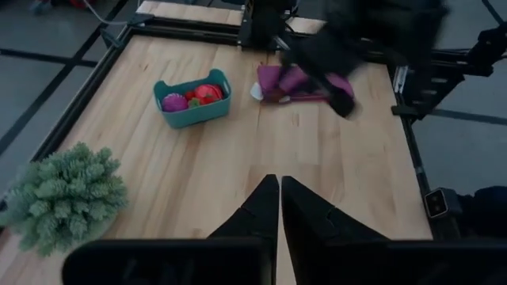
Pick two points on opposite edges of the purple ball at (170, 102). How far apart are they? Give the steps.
Actual span ≈ 5.1 cm
Opposite edges: (161, 104), (186, 101)
Apparent span = √((186 − 161)² + (104 − 101)²) = 25 px
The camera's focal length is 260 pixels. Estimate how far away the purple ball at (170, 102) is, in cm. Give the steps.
Distance = focal length × actual span ÷ apparent span = 260 × 5.1 ÷ 25 = 53.0 cm
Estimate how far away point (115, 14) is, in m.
2.230
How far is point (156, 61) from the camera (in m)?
0.665
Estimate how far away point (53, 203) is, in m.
0.323
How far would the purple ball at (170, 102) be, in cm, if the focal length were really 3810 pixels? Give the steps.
Distance = focal length × actual span ÷ apparent span = 3810 × 5.1 ÷ 25 = 777.2 cm
